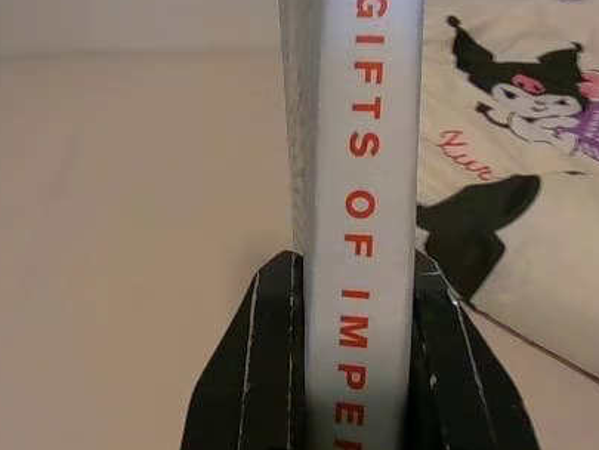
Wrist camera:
Work out how far the spot at pixel column 413, row 107 is from the spot at pixel column 394, row 31. Report lengths in cm.
It comes to 0.9 cm.
Give me the depth of the book at column 364, row 191. Report lengths in cm.
I'd estimate 6.9 cm.
Please tell me the depth of the spot at pixel column 394, row 31 as seen from the camera. Report lengths in cm.
7.0 cm or so.
What is the true 3D distance from the book at column 364, row 191 to the spot at pixel column 209, row 390? Report lengths in cm.
Estimated: 2.8 cm.
Is the spot at pixel column 209, row 390 at a shallower depth than the spot at pixel column 18, row 64? (Y/N)
Y
